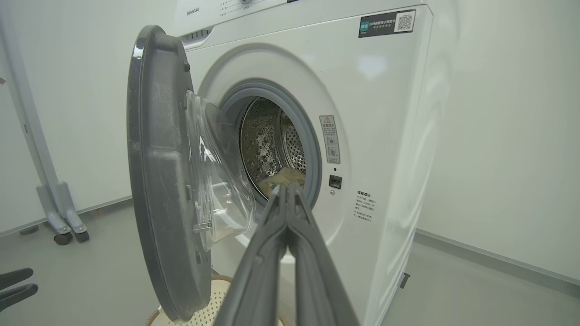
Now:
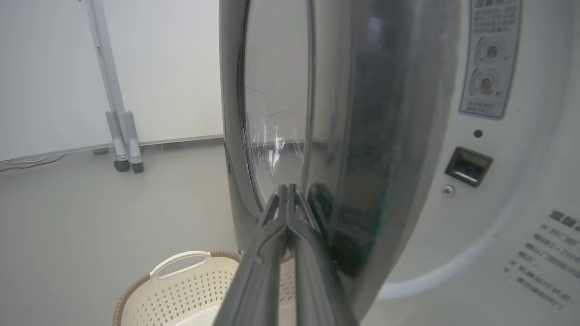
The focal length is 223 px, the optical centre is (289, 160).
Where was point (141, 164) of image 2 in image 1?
[86, 232]
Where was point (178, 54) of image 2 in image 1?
[111, 120]
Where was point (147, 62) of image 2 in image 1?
[79, 132]
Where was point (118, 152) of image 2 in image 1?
[56, 225]
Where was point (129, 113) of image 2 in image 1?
[64, 184]
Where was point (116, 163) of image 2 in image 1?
[57, 237]
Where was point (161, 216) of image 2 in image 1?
[127, 273]
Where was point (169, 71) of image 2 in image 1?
[102, 137]
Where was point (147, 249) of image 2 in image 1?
[125, 303]
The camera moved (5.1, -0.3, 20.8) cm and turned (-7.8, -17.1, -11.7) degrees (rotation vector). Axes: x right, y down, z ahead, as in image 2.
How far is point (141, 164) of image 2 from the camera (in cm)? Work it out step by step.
Same point in image 1: (86, 232)
Lens distortion: too large to triangulate
Estimated depth ≈ 97.9 cm
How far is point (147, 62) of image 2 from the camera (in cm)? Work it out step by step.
Same point in image 1: (79, 132)
Lens distortion: too large to triangulate
Estimated depth ≈ 95.9 cm
